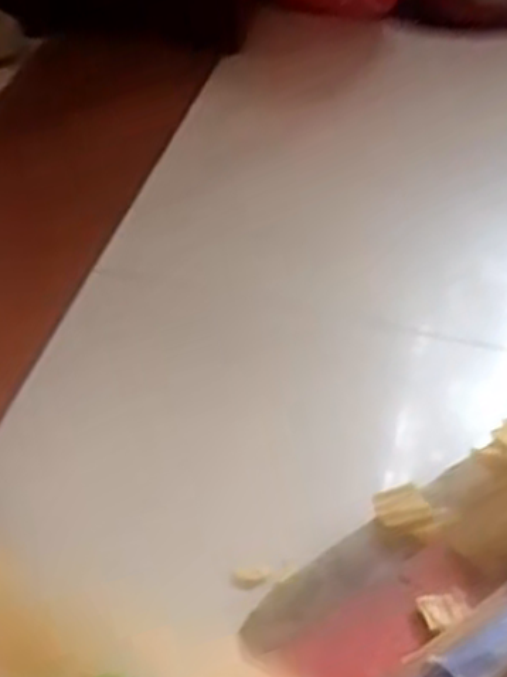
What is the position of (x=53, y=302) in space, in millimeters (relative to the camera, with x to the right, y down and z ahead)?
(-231, -40, 1268)

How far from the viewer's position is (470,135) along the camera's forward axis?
1.656 m

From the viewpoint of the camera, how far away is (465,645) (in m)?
0.375

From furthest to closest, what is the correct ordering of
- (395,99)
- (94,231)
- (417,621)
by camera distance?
(395,99)
(94,231)
(417,621)

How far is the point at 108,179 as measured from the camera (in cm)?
137.8

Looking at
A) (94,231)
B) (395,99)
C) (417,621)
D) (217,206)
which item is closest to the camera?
(417,621)

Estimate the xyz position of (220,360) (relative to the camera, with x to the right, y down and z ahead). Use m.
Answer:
(-0.044, 0.030, 1.424)

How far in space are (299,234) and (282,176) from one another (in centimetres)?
8.9

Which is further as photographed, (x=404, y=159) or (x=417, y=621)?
(x=404, y=159)

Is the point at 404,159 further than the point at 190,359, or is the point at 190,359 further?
the point at 404,159

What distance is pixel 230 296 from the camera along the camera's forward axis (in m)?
1.471

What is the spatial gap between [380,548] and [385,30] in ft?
4.681

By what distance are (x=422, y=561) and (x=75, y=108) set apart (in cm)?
118.6

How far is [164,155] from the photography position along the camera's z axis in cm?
147.8

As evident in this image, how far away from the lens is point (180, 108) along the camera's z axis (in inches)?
60.83

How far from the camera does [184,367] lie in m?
1.393

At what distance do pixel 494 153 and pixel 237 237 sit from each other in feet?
1.365

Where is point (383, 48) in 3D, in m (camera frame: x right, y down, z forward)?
(0.192, -0.427, 1.735)

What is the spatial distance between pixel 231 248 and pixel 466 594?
1095 millimetres

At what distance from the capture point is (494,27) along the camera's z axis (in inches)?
74.04

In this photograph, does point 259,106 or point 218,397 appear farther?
point 259,106

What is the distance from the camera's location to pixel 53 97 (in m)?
1.548

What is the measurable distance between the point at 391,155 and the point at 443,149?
0.277 feet
